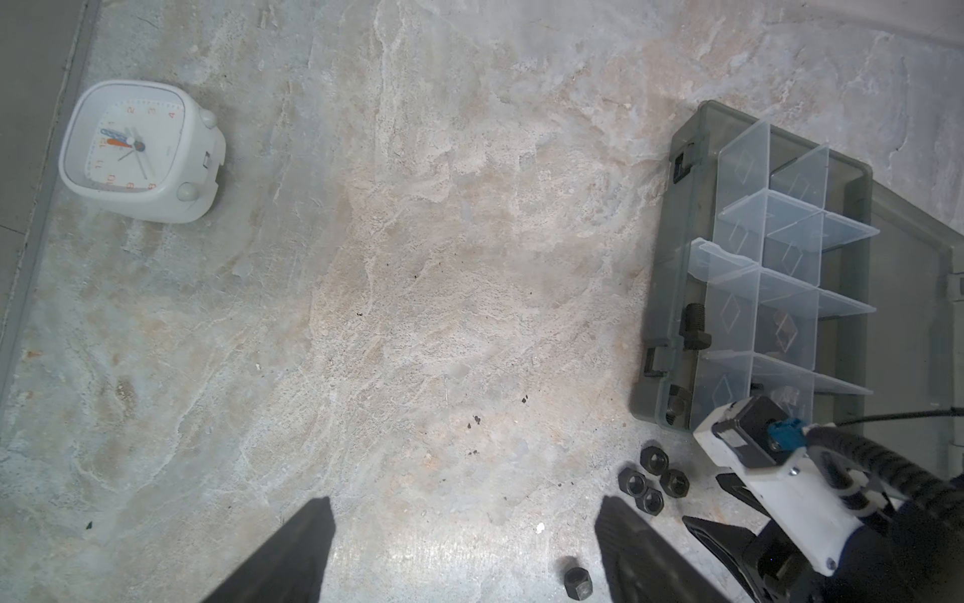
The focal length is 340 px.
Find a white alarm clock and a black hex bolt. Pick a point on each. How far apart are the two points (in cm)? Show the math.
White alarm clock: at (142, 152), depth ≈ 25.2 cm
Black hex bolt: at (674, 480), depth ≈ 31.1 cm
Difference across the image ≈ 50.6 cm
Depth difference = 31.1 - 25.2 = 5.9 cm
Total distance = √(difference across the image² + depth difference²) = √(50.6² + 5.9²) = 50.9 cm
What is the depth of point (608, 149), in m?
0.36
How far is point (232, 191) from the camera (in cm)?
29.2
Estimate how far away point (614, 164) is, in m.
0.36
